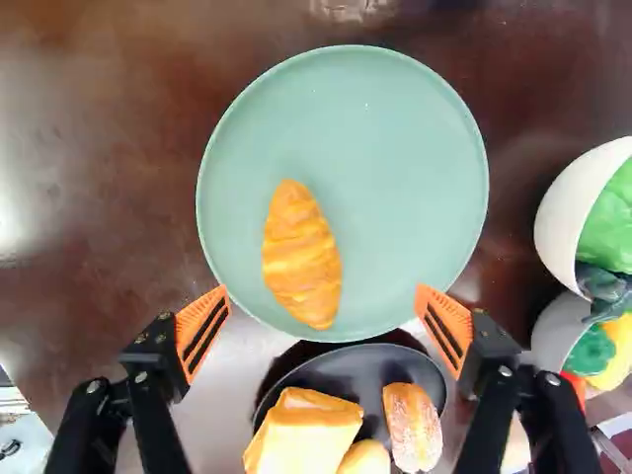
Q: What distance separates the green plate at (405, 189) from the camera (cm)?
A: About 21.6 cm from the camera.
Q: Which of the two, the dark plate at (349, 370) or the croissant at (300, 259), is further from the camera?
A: The dark plate.
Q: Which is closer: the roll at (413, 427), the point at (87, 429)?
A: The point at (87, 429) is closest.
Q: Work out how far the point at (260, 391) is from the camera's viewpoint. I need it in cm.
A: Maybe 27.9 cm.
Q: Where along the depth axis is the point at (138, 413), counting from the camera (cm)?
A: 9.0 cm from the camera.
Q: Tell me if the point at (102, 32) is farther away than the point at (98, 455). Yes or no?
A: yes
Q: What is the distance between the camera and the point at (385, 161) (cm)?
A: Somewhere near 20.4 cm.
